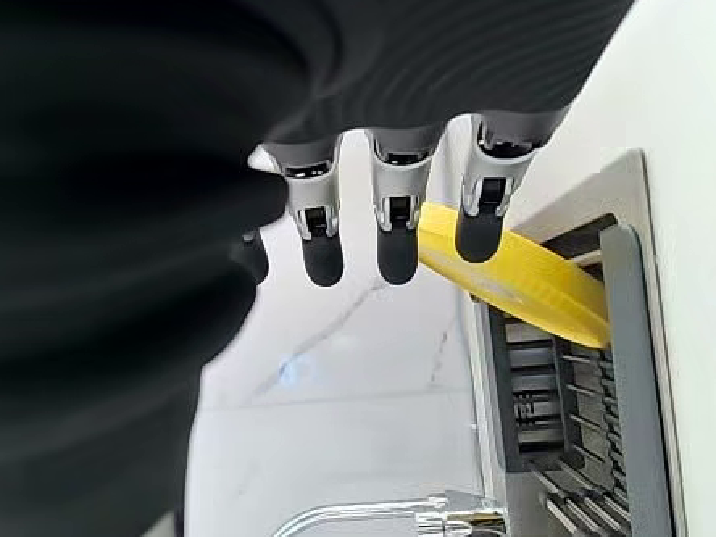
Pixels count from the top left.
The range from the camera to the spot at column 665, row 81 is 27cm.
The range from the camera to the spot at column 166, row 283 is 7cm.
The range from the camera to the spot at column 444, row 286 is 75cm.
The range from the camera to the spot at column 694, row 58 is 24cm.
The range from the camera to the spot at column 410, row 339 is 76cm.
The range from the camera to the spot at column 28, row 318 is 6cm.
